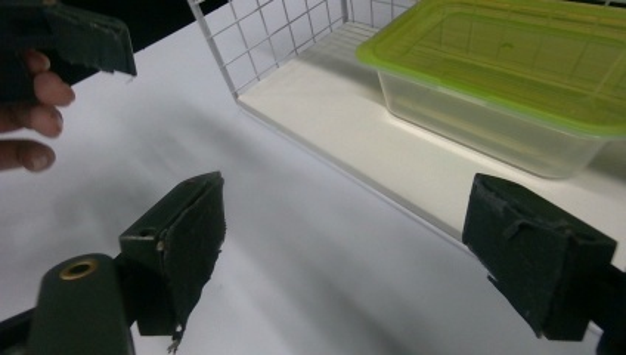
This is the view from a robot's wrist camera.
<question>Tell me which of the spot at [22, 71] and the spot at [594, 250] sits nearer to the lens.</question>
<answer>The spot at [594, 250]</answer>
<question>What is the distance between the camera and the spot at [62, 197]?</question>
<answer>10.6 inches</answer>
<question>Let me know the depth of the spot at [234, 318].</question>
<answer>7.1 inches</answer>
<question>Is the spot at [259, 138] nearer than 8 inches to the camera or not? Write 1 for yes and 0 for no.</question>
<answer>0</answer>
